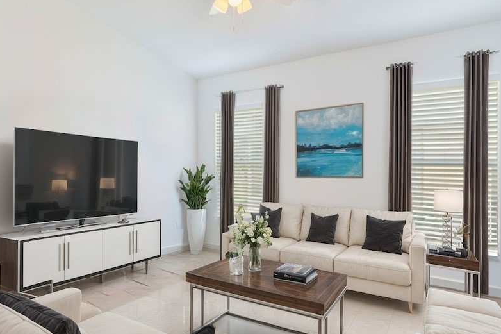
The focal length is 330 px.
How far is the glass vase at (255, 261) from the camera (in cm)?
287.7
